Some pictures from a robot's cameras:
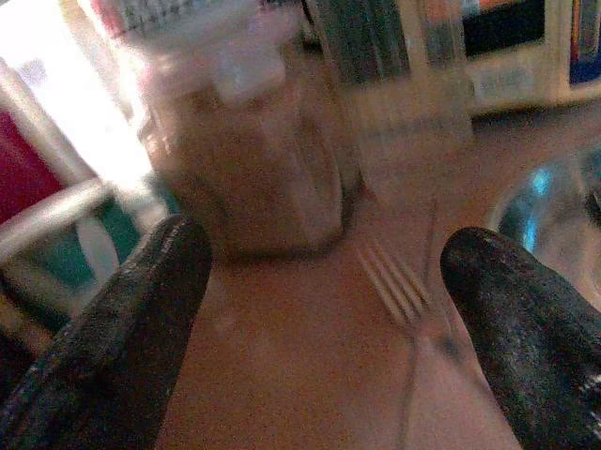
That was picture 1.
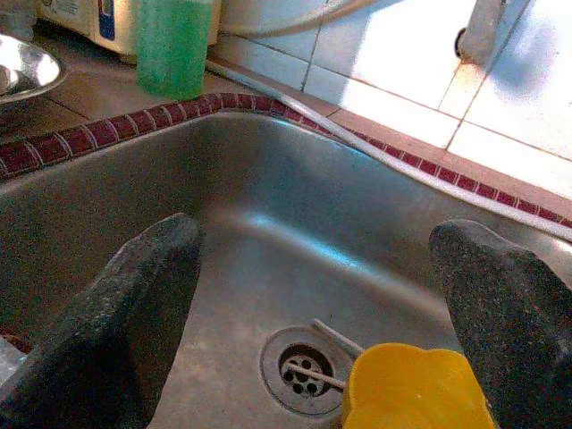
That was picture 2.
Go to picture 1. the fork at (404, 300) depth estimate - 21.2 cm
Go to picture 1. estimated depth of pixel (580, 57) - 25.1 cm
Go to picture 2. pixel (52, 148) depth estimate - 21.9 cm
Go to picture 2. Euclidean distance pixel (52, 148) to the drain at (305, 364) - 26.1 cm
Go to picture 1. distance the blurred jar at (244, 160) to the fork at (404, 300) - 12.4 cm
